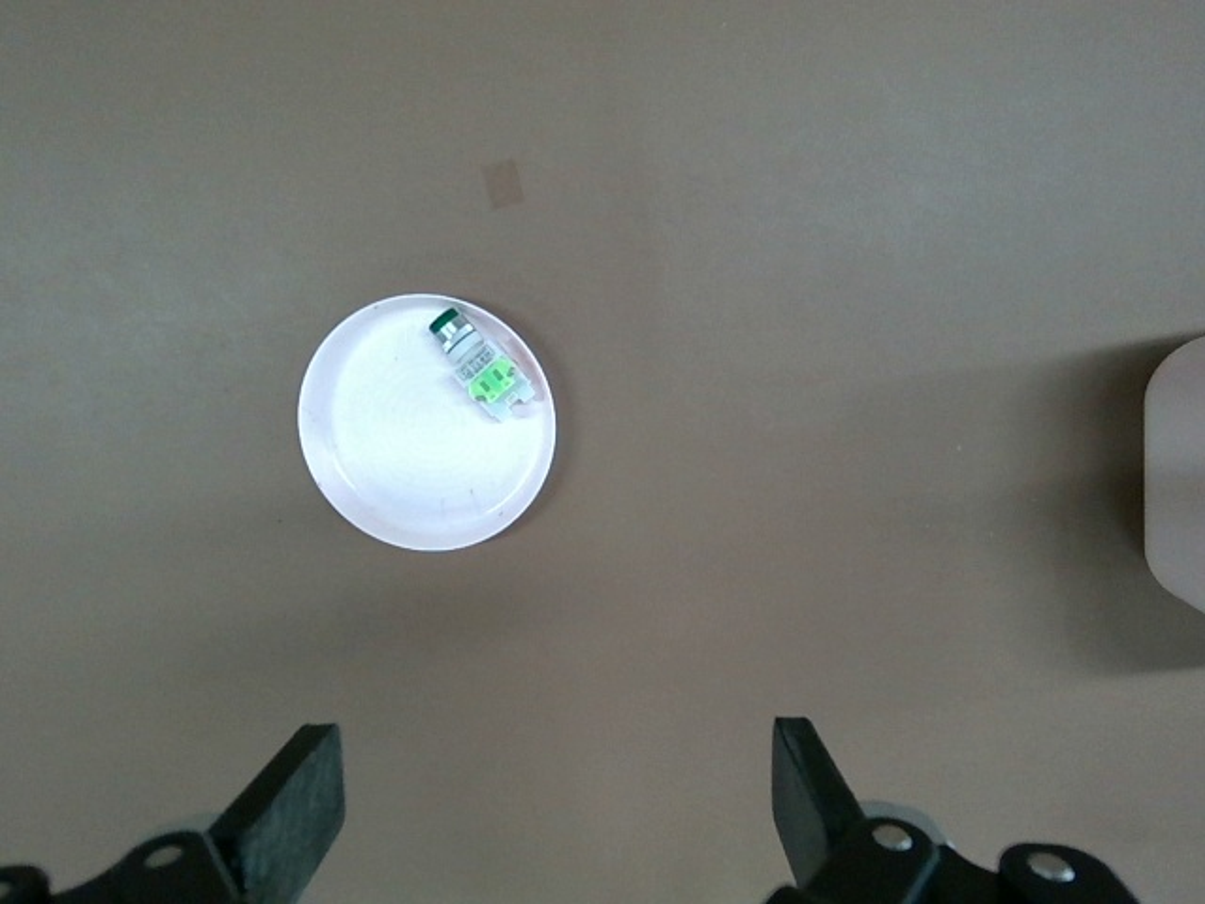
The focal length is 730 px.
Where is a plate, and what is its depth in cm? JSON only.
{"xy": [433, 475], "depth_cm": 54.4}
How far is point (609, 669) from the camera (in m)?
0.57
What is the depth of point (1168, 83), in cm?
48.7
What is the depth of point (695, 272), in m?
0.52
